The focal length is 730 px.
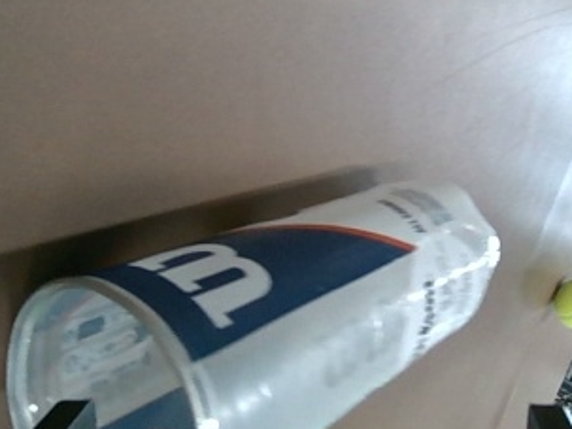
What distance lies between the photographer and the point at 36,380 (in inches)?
8.55

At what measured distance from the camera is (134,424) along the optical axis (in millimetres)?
215

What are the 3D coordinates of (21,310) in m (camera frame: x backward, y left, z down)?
(-0.213, 0.073, 0.026)

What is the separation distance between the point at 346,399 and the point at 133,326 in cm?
7.7

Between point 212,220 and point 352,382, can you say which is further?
point 212,220

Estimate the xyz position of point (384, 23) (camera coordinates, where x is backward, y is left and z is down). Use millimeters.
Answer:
(-306, -42, -81)

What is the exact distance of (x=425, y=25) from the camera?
337mm

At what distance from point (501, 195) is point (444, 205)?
10.24 inches

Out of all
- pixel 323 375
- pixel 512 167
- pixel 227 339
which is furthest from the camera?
pixel 512 167

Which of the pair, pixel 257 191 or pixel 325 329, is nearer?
pixel 325 329

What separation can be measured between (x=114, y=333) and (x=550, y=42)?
0.402 meters

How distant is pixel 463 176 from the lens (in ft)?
1.542

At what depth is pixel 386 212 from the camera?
29.3cm

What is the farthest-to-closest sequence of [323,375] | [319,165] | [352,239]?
[319,165] → [352,239] → [323,375]

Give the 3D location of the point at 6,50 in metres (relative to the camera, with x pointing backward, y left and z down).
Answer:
(-0.174, 0.064, -0.038)

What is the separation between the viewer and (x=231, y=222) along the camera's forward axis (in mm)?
281

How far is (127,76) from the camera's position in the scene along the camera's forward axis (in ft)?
0.678

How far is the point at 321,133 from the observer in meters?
0.305

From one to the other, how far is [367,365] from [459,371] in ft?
1.553

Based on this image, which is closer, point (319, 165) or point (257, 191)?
point (257, 191)

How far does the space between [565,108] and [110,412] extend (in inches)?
20.03

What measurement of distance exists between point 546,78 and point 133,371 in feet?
1.371

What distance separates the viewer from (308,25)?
262 mm
